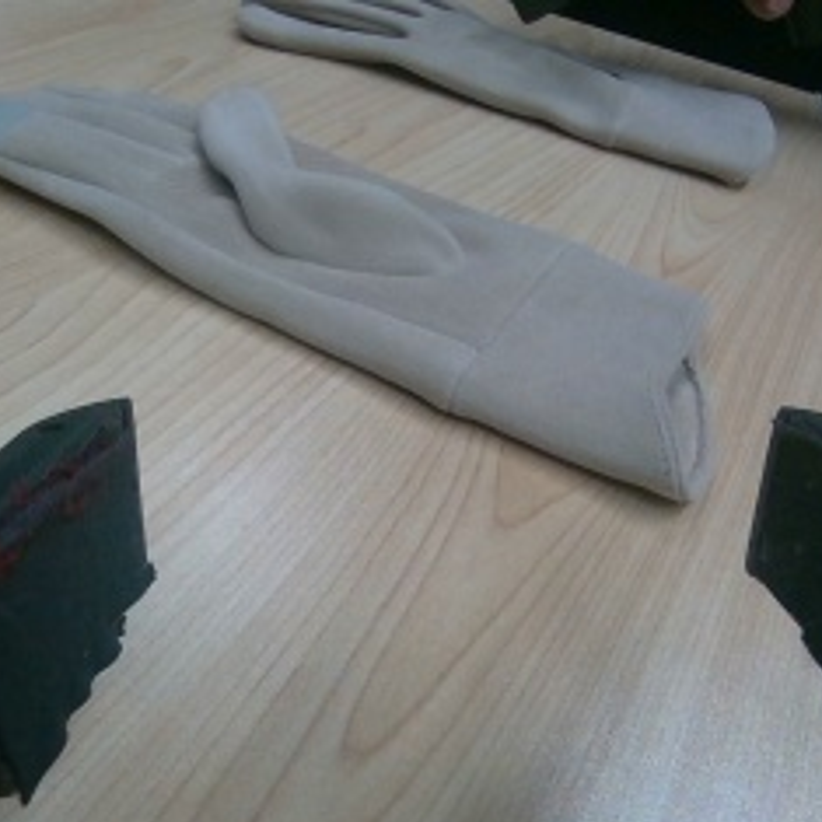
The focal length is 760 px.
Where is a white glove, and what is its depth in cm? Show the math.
Position in the image: (442, 295)
Endpoints: (9, 95), (705, 415)
Apparent size = √((705 − 9)² + (415 − 95)²) = 766 px
Physical size ≈ 23.1 cm
Distance from the camera = focal length × physical size / apparent size = 760 × 23.1 / 766 = 22.9 cm
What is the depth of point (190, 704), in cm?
12.6
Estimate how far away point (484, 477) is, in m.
0.171
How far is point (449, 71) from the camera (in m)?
0.333
